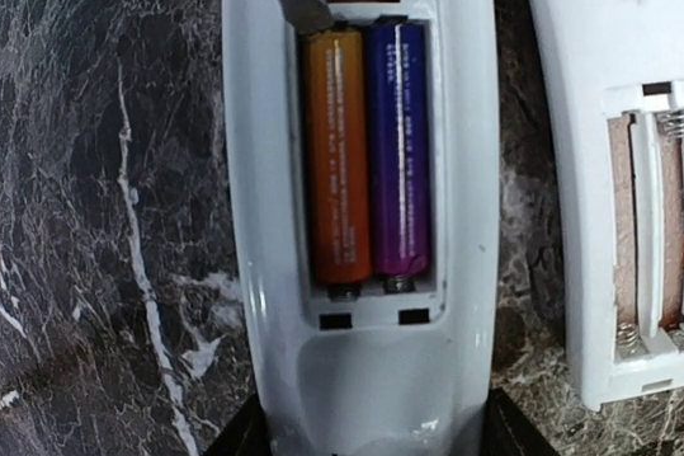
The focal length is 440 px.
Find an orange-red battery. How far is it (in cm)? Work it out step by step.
Position in the image: (333, 57)
Edges: (332, 32), (341, 284)
Size in the image = √((341 − 332)² + (284 − 32)²) = 252 px
Real size ≈ 4.1 cm
Depth = focal length × real size ÷ size in the image = 440 × 4.1 ÷ 252 = 7.2 cm
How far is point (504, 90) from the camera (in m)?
0.084
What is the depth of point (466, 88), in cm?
7.0
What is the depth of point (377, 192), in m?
0.072
